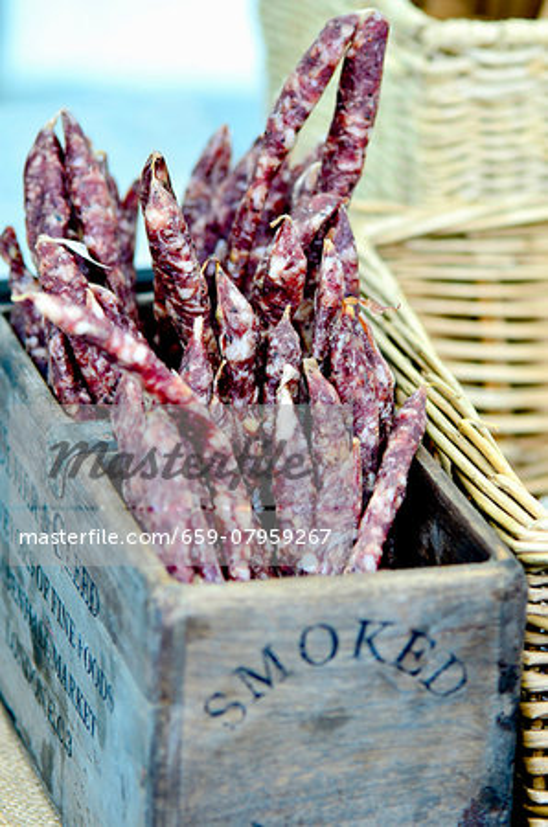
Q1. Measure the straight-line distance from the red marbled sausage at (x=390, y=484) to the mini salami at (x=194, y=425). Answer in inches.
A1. Around 4.7 inches, point to point.

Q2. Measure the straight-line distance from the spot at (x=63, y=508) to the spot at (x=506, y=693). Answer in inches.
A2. Around 10.4 inches, point to point.

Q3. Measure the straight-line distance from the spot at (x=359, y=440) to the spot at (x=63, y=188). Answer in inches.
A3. Around 10.1 inches, point to point.

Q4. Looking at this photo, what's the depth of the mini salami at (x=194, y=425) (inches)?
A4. I'd say 38.6 inches.

